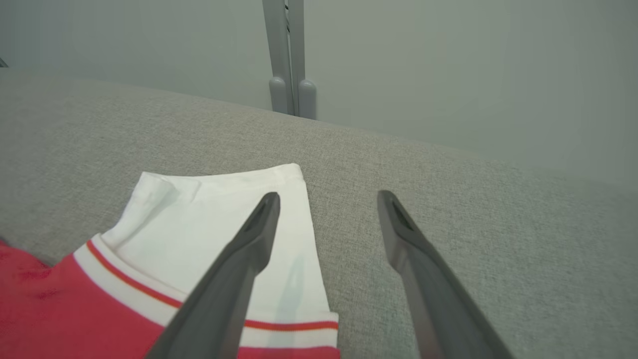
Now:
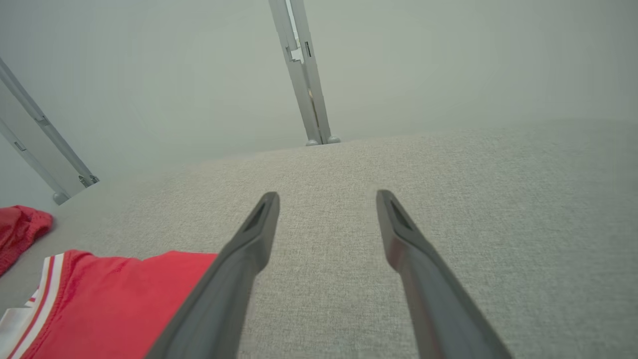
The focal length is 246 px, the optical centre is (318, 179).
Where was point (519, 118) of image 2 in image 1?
[524, 133]
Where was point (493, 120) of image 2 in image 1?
[494, 125]
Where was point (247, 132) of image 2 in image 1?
[177, 42]
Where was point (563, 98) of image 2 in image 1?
[584, 127]
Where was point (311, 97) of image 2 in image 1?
[273, 17]
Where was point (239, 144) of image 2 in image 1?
[166, 55]
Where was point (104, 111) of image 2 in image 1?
out of view
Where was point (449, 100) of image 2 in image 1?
[456, 84]
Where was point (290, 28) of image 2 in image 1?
out of view
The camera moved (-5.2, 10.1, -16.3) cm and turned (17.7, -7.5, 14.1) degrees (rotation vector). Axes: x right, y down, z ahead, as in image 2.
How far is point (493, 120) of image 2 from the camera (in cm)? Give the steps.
Match in image 1: (494, 125)
Lens distortion: small
Corrected for the turn = (494, 125) rotated by (-17.7, 7.5, -14.1) degrees = (526, 152)
Disparity in x = 526 - 493 = 33 px
Pixels from centre = 526 - 318 = 208 px
Depth = (focal length * move right - pixels from centre * move ahead) / disparity = (246 * (-5.2) - 208 * (-16.3)) / 33 = (-1279.2 - (-3390.4)) / 33 = 2111.2 / 33 = 64.0 cm
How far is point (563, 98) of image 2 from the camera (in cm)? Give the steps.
Match in image 1: (584, 127)
Lens distortion: too large to triangulate
Estimated depth ≈ 57.9 cm
